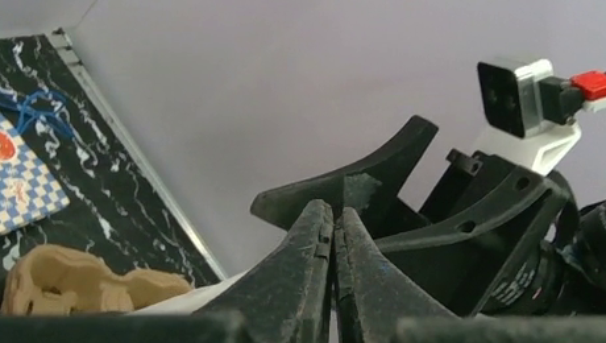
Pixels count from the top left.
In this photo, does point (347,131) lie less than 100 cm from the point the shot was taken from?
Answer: Yep
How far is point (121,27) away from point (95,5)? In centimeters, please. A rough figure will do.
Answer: 6 cm
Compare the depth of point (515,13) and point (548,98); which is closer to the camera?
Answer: Point (548,98)
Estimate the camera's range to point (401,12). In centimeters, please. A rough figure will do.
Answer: 68 cm
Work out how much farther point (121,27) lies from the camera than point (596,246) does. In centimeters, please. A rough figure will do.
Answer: 56 cm
